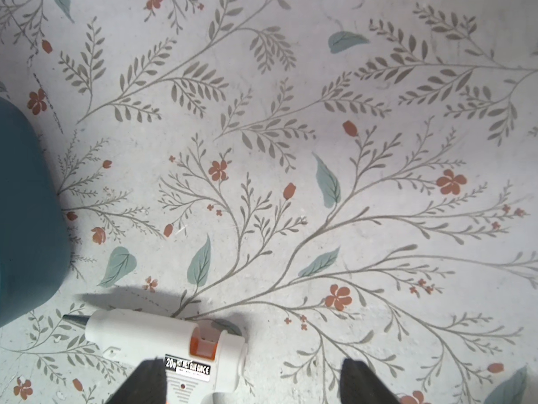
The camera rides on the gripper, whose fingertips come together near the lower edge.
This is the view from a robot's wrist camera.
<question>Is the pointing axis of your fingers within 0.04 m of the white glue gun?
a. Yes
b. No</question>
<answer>b</answer>
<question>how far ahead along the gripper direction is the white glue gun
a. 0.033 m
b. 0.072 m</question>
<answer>b</answer>
